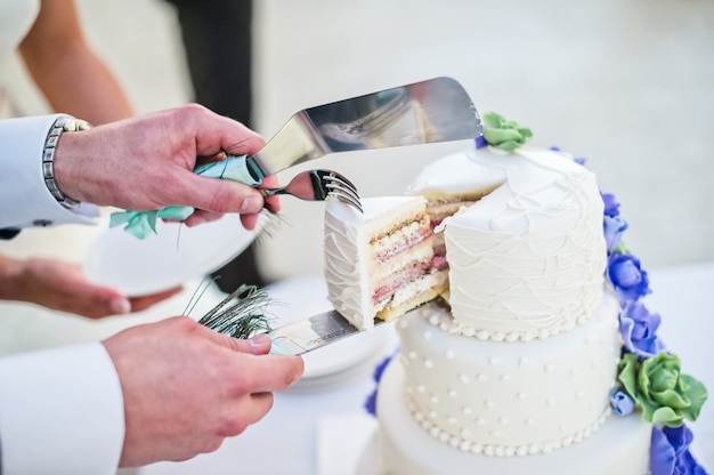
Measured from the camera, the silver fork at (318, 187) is 29.5 inches away.
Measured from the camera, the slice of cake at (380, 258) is 30.4 inches away.
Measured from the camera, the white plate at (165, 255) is 39.7 inches away.
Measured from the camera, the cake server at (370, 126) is 29.2 inches away.
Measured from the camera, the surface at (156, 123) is 30.4 inches away.
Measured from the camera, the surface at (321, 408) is 36.0 inches away.
